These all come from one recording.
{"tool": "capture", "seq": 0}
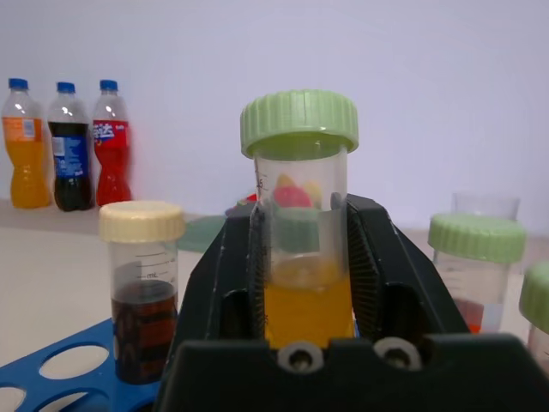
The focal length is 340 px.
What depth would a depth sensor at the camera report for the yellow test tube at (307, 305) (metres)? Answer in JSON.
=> {"answer_m": 0.094}
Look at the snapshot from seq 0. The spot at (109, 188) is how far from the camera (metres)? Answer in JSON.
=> {"answer_m": 0.671}
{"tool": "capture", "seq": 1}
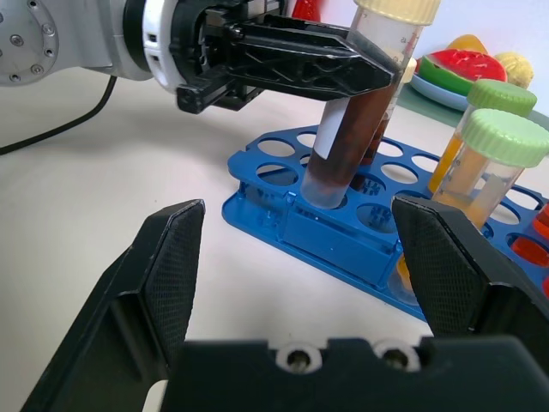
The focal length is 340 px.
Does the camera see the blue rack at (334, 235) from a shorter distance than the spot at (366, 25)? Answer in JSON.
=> {"answer": false}
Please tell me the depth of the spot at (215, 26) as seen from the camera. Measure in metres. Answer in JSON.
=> {"answer_m": 0.152}
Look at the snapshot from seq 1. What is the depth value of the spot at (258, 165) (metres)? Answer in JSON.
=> {"answer_m": 0.228}
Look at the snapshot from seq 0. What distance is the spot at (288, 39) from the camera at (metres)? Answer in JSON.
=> {"answer_m": 0.609}
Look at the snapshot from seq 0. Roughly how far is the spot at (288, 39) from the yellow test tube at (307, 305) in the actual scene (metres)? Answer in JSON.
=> {"answer_m": 0.611}
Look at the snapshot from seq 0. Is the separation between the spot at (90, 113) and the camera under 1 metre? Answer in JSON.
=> {"answer": true}
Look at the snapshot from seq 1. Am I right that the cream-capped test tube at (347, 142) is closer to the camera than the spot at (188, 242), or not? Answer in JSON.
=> {"answer": false}
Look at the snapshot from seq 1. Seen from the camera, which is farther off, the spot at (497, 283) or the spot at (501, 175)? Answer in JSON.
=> {"answer": "spot at (501, 175)"}
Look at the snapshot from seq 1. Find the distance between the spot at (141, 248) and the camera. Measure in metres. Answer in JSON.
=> {"answer_m": 0.070}
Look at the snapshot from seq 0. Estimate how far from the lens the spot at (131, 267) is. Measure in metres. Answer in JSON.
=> {"answer_m": 0.148}
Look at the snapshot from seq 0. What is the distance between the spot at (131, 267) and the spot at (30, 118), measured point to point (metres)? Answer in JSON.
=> {"answer_m": 0.686}
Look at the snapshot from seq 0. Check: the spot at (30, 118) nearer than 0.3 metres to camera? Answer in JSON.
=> {"answer": false}
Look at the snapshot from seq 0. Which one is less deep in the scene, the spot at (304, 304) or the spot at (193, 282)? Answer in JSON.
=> {"answer": "spot at (193, 282)"}
